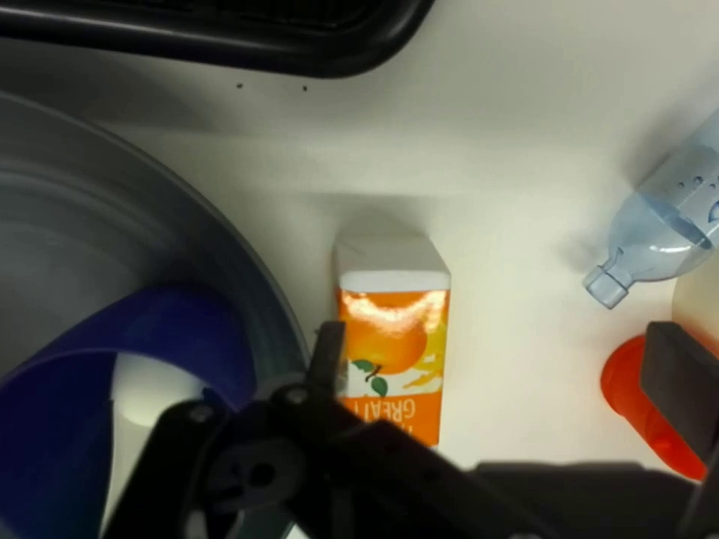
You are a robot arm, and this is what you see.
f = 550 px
**Which one is more in the foreground, the carton at (395, 337) or pixel (377, 443)?**
Pixel (377, 443).

**Is pixel (260, 413) farther from the camera than pixel (469, 183)? Reply YES or NO.**
NO.

**If you stretched a string from pixel (18, 53) straight to the carton at (395, 337), how long would it be? In cm, please. Roughly is fine. Write numbers in words.**
Seventeen centimetres.

**which one is more distant pixel (335, 348) or pixel (444, 279)**
Pixel (444, 279).

**Please report the distance between the lens and pixel (18, 53). In cm, please. Roughly is fine. Write numbers in words.**
Twenty centimetres.

**If I'm looking through this camera, how far away is pixel (148, 211)? In cm, please. Roughly is fine. Write numbers in words.**
Twenty-one centimetres.

